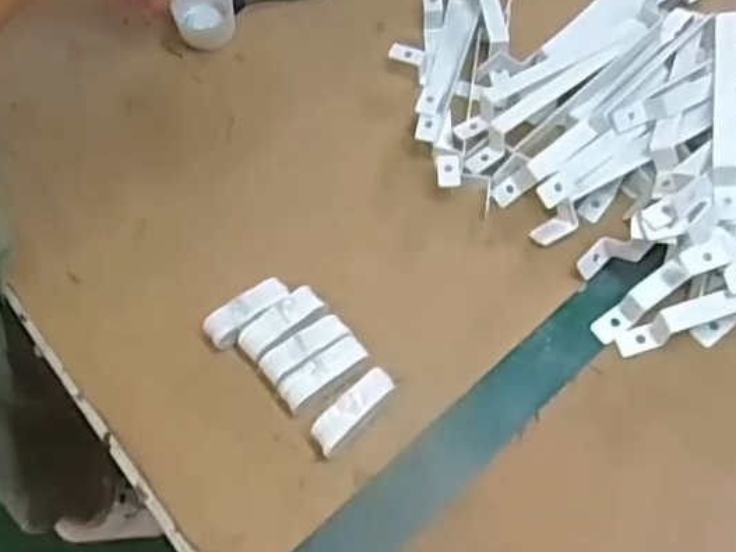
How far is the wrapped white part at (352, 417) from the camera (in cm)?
63.8
